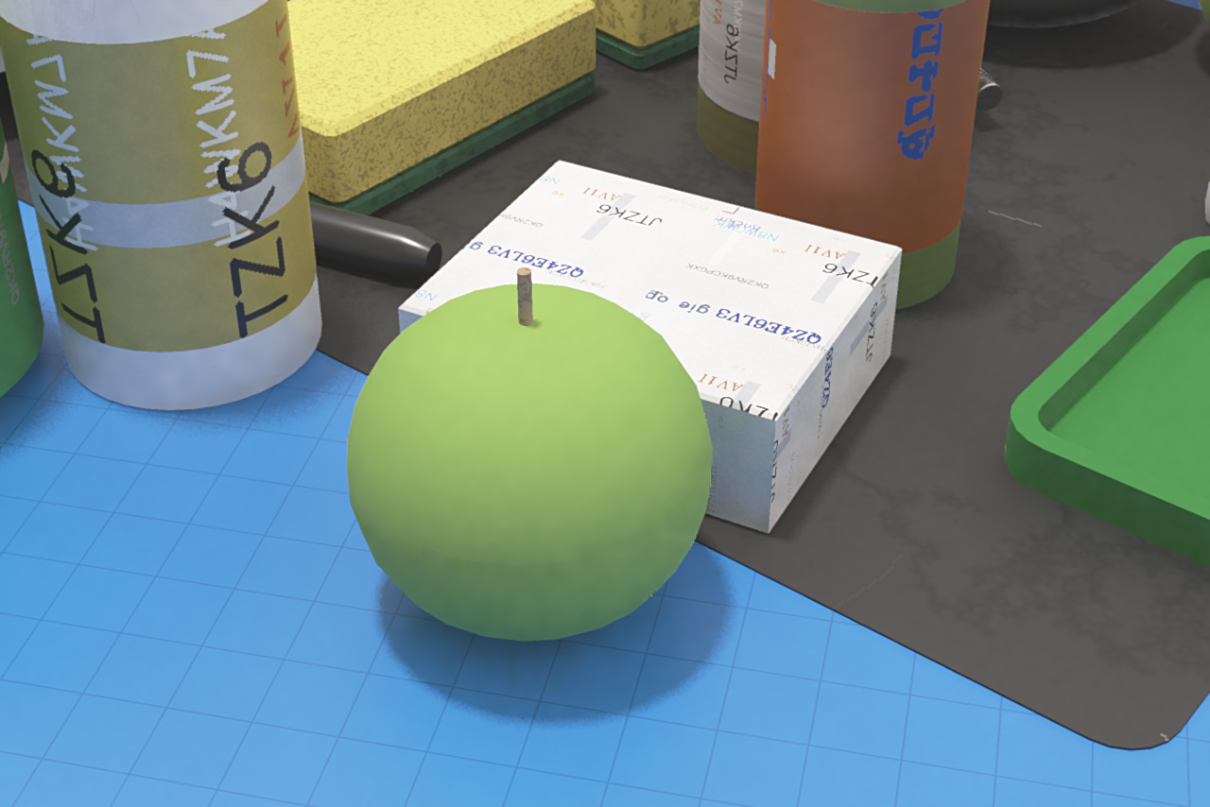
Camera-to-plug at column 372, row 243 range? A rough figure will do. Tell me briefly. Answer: Looks like 43 cm.
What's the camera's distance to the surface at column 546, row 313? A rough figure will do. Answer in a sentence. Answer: The depth is 32 cm.
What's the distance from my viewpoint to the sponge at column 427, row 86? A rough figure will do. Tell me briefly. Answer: Somewhere near 46 cm.
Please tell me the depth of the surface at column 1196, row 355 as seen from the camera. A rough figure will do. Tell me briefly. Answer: Approximately 41 cm.
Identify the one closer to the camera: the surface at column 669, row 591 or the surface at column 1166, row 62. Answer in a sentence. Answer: It's the surface at column 669, row 591.
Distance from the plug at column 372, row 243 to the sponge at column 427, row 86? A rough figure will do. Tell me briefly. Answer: ~5 cm
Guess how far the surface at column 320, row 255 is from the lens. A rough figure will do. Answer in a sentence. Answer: Its depth is about 44 cm.
